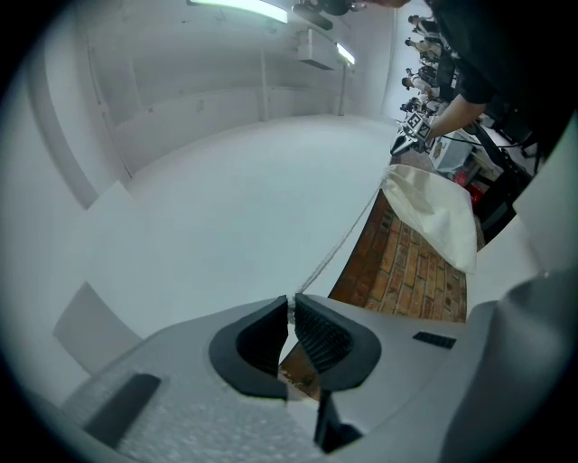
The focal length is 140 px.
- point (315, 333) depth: 8.0 centimetres.
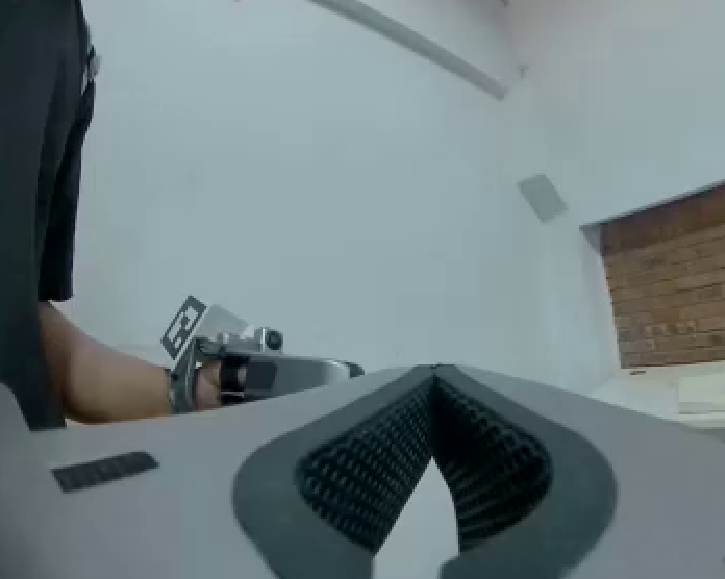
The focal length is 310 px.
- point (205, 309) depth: 26.7 centimetres.
